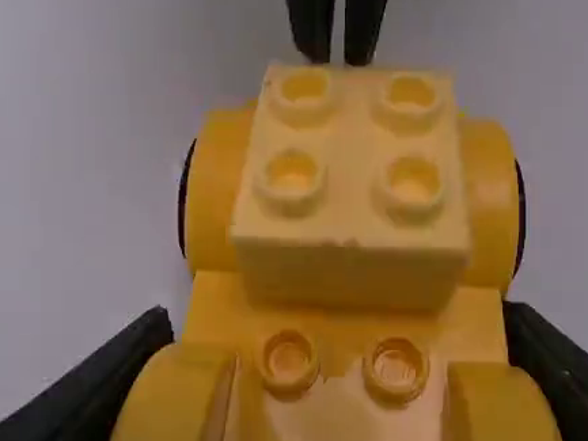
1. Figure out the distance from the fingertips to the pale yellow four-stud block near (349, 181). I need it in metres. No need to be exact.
0.04
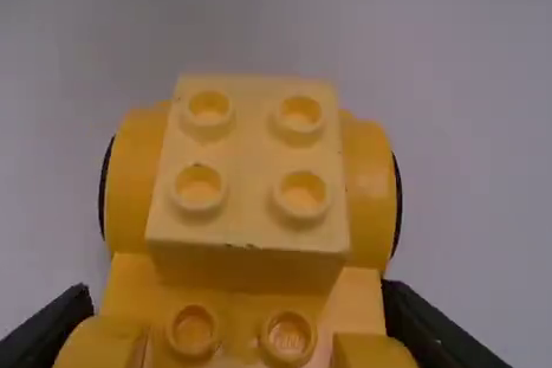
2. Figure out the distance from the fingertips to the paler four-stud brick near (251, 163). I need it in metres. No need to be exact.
0.04
